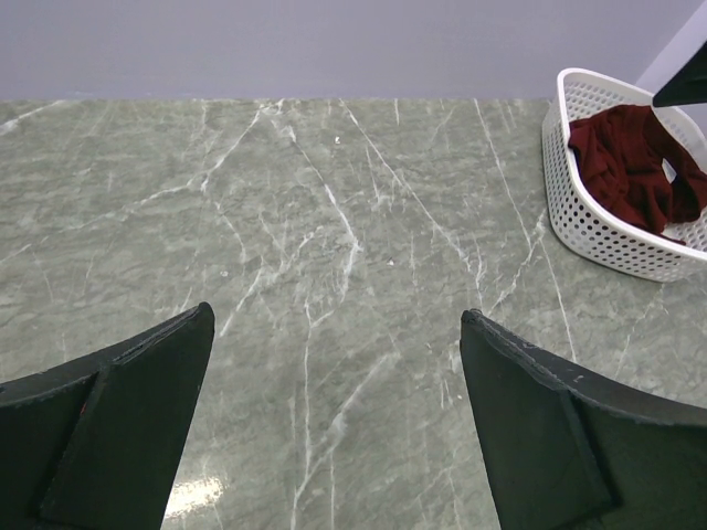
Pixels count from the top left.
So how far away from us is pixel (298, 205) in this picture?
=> 49.7 centimetres
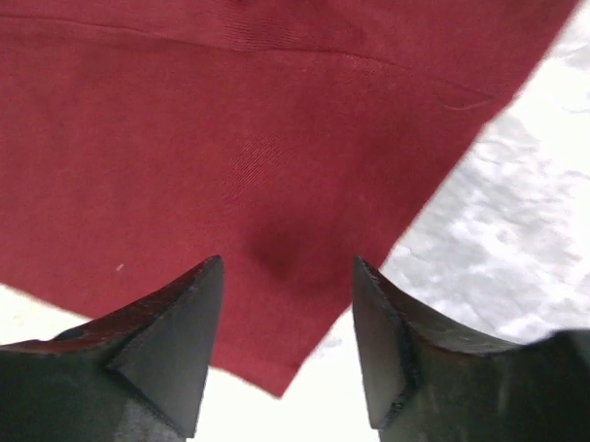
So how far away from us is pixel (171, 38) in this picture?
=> 13.0 centimetres
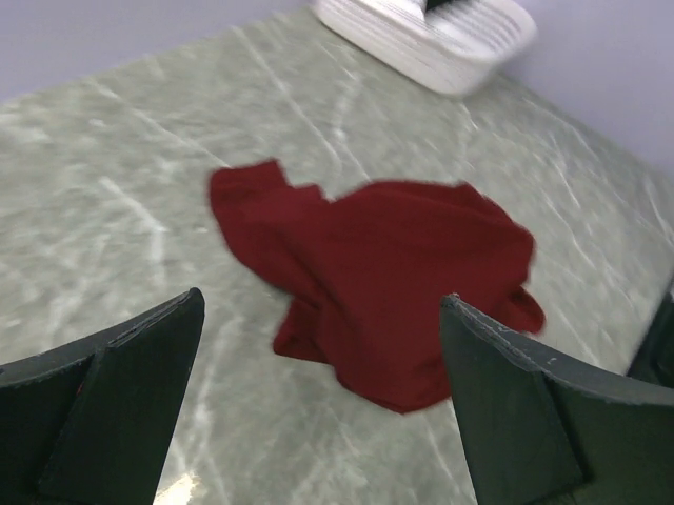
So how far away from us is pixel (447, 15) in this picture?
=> 74.3 centimetres
